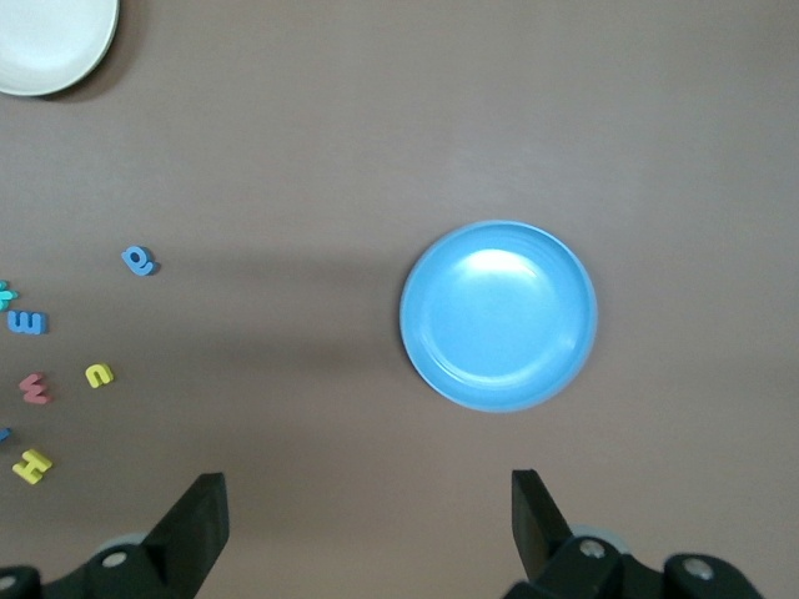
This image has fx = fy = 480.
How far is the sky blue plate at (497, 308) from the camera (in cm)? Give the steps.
Real size ~ 19.9 cm
Edge pixels: (400, 316), (596, 316)
Apparent size = 596 - 400 = 196 px
Distance = focal length * real size / apparent size = 480 * 19.9 / 196 = 48.7 cm
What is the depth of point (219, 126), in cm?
49.6
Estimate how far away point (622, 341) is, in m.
0.516
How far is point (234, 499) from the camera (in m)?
0.555
